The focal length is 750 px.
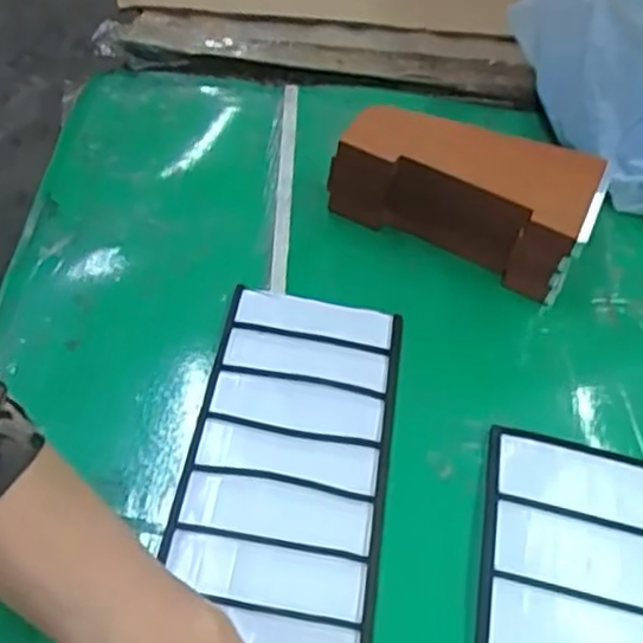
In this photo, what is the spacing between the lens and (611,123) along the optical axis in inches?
19.46

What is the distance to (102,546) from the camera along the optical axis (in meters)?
0.293

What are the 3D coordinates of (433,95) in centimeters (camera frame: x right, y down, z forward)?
(9.0, -18.0, 58.1)

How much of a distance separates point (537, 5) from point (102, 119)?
0.325 metres

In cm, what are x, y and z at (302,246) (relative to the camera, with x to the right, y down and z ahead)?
(-1.3, -5.3, 52.8)

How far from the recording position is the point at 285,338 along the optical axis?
16.70 inches

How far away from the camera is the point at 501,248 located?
448mm

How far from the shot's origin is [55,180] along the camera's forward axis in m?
0.475

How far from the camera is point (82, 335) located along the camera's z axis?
422 millimetres

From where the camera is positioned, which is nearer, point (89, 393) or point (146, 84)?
point (89, 393)

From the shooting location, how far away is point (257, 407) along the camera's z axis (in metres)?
0.397

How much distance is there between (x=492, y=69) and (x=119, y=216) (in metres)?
0.328

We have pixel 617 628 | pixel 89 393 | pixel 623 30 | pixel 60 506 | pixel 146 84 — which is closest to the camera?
pixel 60 506

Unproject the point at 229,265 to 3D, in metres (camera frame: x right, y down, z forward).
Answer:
(-0.056, -0.034, 0.455)

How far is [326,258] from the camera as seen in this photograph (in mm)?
515

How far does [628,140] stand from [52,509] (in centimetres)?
41.3

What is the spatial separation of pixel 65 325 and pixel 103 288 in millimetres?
32

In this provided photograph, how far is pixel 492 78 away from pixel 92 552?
47.0cm

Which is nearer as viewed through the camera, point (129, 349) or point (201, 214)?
point (129, 349)

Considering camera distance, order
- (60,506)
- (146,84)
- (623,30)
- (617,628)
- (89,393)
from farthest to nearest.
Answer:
(146,84) > (623,30) > (89,393) > (617,628) > (60,506)

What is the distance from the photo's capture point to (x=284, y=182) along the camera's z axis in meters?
0.505

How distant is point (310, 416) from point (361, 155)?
0.510 feet

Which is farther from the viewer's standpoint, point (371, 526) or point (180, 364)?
point (180, 364)
